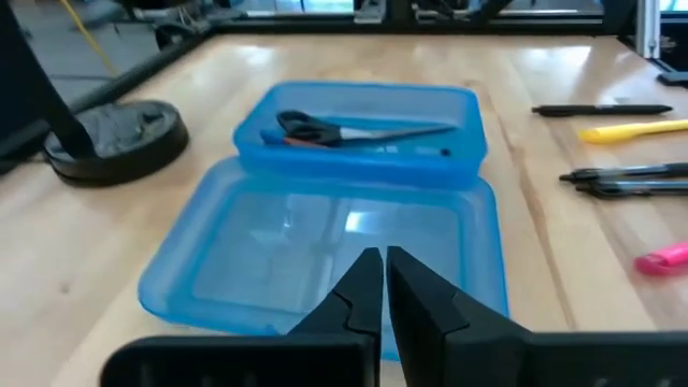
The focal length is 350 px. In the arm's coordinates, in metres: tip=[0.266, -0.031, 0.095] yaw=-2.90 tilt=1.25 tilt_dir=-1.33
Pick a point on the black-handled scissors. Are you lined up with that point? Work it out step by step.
Black-handled scissors: pixel (344, 132)
Where the gripper would land, going straight down: below the picture
Offset right in the picture ≈ -0.012 m
Offset up in the picture ≈ 0.255 m
Picture right, in the arm's axes = (cos(yaw), sin(yaw)) = (cos(-2.90), sin(-2.90)) = (-0.971, -0.239)
Picture up, in the arm's axes = (-sin(yaw), cos(yaw)) = (0.239, -0.971)
Move = offset right × picture right + offset up × picture up = -0.012 × (-0.971, -0.239) + 0.255 × (0.239, -0.971) = (0.073, -0.245) m
Target = tip + move = (0.266, -0.031) + (0.073, -0.245) = (0.339, -0.276) m
Distance to move = √(0.073² + (-0.245)²) = 0.256 m
Lined up (within 0.02 m)? 0.256 ≥ 0.02, so no
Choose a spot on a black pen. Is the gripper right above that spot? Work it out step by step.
Black pen: pixel (602, 108)
Where the gripper would land, going straight down: below the picture
Offset right in the picture ≈ 0.278 m
Offset up in the picture ≈ 0.293 m
Picture right, in the arm's axes = (cos(yaw), sin(yaw)) = (cos(-2.90), sin(-2.90)) = (-0.971, -0.239)
Picture up, in the arm's axes = (-sin(yaw), cos(yaw)) = (0.239, -0.971)
Move = offset right × picture right + offset up × picture up = 0.278 × (-0.971, -0.239) + 0.293 × (0.239, -0.971) = (-0.200, -0.351) m
Target = tip + move = (0.266, -0.031) + (-0.200, -0.351) = (0.066, -0.382) m
Distance to move = √((-0.200)² + (-0.351)²) = 0.404 m
Lined up (within 0.02 m)? 0.404 ≥ 0.02, so no
